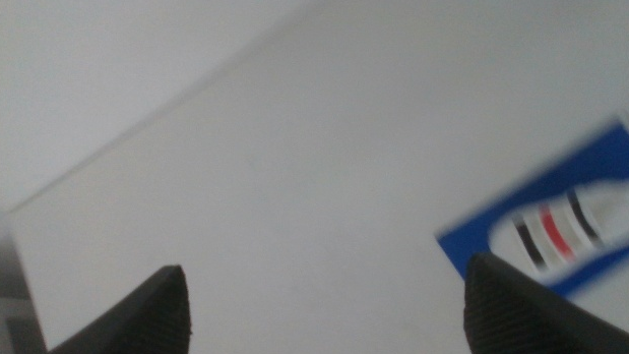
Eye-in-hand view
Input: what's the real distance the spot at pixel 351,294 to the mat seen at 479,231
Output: ~0.130 m
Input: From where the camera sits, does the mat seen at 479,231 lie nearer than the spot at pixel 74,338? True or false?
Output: False
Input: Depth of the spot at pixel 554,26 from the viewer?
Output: ~0.468 m
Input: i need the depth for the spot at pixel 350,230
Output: ~0.450 m
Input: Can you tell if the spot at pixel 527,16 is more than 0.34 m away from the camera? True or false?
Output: True
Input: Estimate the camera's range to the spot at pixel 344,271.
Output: ~0.437 m
